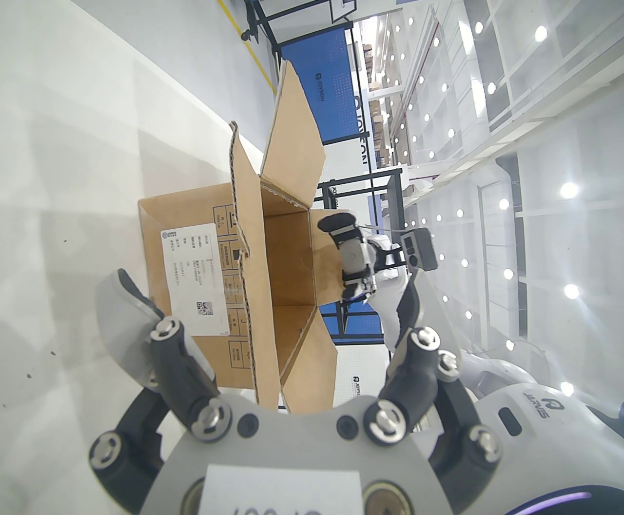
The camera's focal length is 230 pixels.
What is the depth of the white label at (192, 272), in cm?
26.6
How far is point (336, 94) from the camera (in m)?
3.06
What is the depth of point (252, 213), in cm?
14.6
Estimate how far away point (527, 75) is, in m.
2.80
